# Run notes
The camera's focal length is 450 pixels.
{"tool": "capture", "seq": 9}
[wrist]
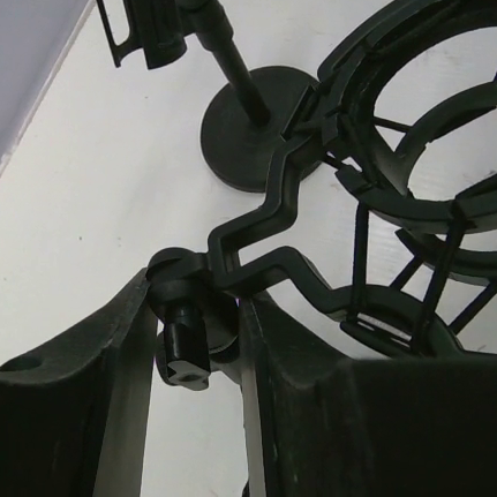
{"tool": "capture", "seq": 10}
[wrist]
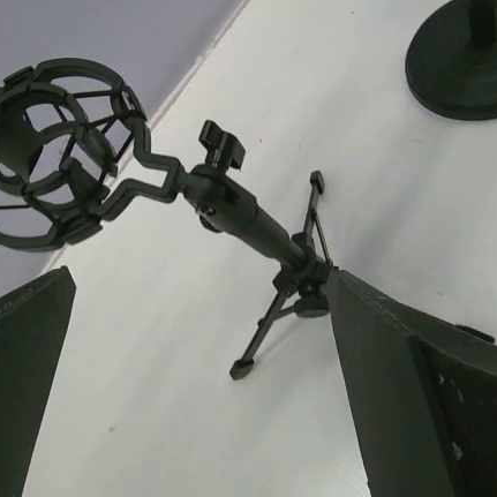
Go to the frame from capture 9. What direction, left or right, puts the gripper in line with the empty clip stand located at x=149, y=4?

Left.

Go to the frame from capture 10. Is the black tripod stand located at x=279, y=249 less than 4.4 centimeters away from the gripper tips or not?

No.

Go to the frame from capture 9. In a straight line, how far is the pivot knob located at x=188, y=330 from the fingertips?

3.2 centimeters.

